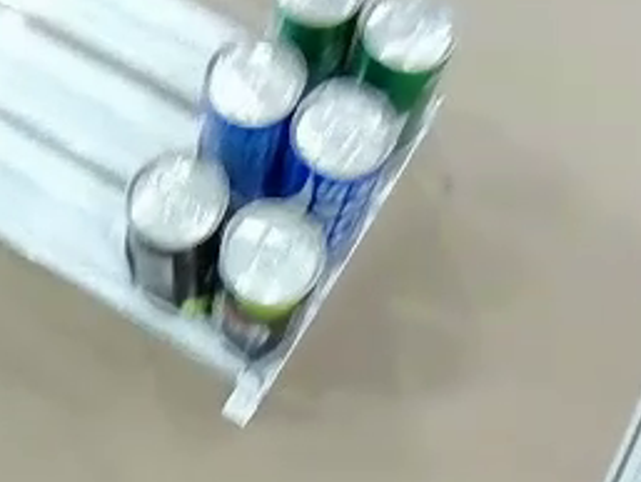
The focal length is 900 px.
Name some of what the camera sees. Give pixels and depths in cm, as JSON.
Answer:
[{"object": "cans", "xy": [270, 141], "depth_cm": 47.0}]

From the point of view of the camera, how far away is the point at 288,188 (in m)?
0.508

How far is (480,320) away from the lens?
0.584 metres

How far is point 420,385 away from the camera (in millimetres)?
561

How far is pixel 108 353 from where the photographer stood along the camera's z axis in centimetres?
53.9

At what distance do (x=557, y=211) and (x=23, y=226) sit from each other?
0.364 meters

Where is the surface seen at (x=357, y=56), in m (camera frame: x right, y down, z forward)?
(0.023, -0.103, 0.497)

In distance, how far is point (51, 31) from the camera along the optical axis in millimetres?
617

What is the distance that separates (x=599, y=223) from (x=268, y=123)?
0.943 ft

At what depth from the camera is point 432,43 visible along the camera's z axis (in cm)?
48.7

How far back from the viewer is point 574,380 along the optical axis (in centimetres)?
57.8

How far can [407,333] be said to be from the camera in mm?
573

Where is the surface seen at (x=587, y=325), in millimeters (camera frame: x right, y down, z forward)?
(183, 53, 595)

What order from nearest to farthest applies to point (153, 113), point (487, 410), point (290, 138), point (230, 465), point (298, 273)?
point (298, 273), point (290, 138), point (230, 465), point (487, 410), point (153, 113)

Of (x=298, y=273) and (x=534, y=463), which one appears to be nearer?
(x=298, y=273)

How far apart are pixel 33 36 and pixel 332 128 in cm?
27.6

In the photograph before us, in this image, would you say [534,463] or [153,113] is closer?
[534,463]

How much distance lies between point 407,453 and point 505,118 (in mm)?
254
